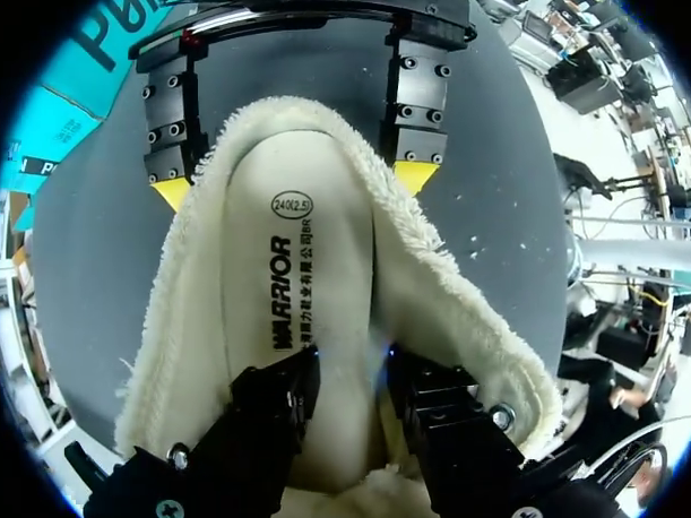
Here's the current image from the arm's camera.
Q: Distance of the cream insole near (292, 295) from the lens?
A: ~3.9in
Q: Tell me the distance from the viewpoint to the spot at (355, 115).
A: ~4.7in
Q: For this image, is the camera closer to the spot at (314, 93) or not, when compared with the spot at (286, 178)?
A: No
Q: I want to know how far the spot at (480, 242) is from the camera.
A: ~5.0in
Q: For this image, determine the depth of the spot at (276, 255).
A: ~3.9in
